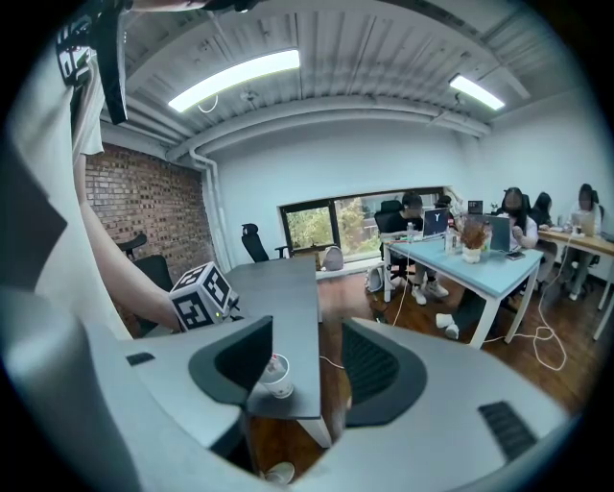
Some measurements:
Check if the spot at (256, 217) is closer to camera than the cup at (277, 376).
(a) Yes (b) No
b
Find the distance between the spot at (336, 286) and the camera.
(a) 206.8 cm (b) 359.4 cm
a
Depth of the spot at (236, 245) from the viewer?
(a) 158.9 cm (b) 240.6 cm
b
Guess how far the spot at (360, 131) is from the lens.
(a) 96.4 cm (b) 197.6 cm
b
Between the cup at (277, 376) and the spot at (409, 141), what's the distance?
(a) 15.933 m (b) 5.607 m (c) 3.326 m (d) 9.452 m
c
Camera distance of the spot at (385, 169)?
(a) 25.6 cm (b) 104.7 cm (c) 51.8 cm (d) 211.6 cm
d
